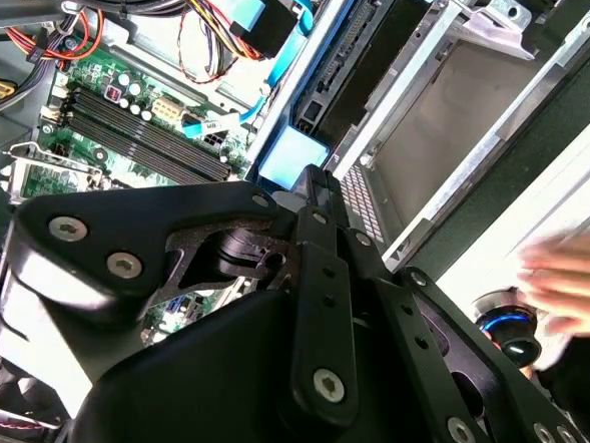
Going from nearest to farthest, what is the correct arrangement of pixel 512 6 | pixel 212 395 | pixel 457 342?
1. pixel 212 395
2. pixel 457 342
3. pixel 512 6

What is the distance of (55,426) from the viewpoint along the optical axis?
0.905ft

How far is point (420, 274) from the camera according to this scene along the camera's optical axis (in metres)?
0.125

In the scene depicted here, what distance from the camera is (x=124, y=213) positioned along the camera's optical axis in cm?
8.2

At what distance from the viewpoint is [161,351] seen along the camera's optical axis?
0.065m

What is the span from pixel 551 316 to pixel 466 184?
295 millimetres

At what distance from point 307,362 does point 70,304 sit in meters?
0.041

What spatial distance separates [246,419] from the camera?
0.061 m

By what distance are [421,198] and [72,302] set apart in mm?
195

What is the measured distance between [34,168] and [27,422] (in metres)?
0.192

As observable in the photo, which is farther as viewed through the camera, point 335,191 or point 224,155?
point 224,155

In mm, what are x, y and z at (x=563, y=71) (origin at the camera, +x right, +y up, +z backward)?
(98, 55, -143)

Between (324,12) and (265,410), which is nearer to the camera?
(265,410)

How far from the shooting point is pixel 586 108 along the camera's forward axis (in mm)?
145

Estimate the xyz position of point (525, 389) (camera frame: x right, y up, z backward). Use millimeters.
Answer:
(53, -39, -92)

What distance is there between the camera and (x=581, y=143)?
13.00 inches

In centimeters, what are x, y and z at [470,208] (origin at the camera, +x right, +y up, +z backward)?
(7.4, 0.5, -16.7)

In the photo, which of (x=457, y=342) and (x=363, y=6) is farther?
(x=363, y=6)

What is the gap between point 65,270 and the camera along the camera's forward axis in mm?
65

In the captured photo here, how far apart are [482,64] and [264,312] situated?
0.684 feet

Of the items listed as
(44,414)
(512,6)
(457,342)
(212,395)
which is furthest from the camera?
(44,414)

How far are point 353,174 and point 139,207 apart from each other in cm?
22.3

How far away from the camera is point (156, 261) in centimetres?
7.5
